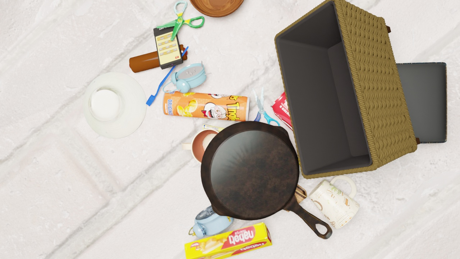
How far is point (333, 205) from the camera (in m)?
0.760
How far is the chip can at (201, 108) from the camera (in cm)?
82.3
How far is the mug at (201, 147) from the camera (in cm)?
80.4
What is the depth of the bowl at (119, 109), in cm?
84.8
